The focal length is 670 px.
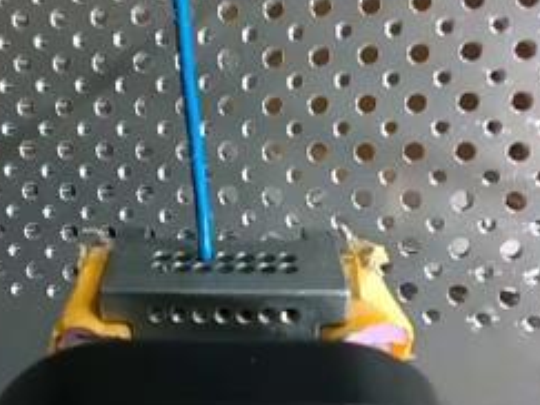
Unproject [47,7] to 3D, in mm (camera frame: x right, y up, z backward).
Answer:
(-109, 96, -330)

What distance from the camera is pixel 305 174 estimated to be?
0.32 meters

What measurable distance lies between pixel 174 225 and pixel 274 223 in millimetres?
51

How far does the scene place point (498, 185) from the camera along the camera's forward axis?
11.81 inches

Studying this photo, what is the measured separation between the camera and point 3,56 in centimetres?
33.7

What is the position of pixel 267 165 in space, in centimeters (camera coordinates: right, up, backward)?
(-0.1, 1.7, -31.7)

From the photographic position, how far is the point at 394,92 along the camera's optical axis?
30.2 centimetres

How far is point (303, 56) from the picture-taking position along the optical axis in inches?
12.05

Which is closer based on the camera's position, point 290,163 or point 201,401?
point 201,401

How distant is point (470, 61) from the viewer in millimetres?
295

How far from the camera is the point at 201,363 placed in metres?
0.08

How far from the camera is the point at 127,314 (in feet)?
0.37

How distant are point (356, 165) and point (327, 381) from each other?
234 millimetres

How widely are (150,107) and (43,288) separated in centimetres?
11.3

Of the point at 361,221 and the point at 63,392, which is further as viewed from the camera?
the point at 361,221

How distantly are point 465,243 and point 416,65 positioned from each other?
0.267 feet

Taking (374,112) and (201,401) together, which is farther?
(374,112)

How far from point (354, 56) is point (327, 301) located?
21.0 centimetres

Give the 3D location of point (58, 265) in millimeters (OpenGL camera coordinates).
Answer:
(-111, -33, -344)

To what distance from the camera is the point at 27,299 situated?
350 millimetres

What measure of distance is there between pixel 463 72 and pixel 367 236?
82 millimetres
